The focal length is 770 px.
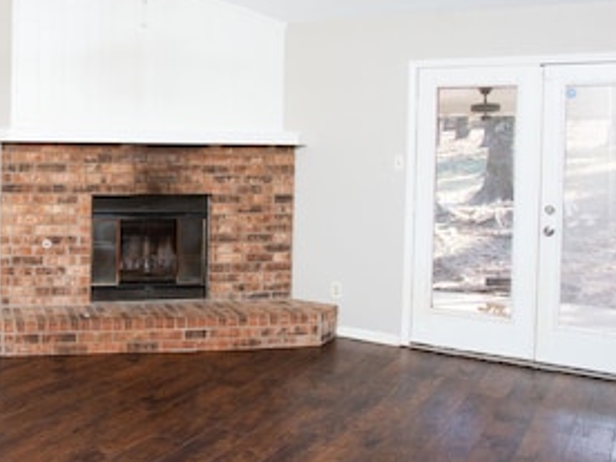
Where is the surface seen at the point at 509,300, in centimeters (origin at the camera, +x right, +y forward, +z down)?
(129, 558, 44)

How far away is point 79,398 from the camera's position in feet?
13.6

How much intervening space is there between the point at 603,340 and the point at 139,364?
2.91m

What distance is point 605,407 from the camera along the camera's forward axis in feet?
15.7

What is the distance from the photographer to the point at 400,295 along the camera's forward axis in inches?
229

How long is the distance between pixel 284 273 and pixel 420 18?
212cm

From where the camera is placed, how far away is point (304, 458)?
3610 mm

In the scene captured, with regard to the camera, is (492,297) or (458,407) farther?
(492,297)

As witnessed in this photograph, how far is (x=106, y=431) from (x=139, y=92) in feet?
8.74

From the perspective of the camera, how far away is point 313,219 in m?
6.00

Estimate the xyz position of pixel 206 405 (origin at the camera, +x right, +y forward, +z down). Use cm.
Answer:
(-56, 421, 93)

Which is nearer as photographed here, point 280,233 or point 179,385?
point 179,385

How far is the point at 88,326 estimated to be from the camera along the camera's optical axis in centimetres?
499

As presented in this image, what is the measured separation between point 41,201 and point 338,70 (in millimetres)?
2400

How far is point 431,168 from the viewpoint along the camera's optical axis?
5653 mm

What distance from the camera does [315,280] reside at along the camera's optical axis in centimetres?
605

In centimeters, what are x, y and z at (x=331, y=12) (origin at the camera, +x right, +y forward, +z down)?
(16, 568, -161)

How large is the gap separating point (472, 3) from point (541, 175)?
47.8 inches

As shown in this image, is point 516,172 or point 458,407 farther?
point 516,172

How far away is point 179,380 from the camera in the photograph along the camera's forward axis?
15.1 ft

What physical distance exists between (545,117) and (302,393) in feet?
7.94
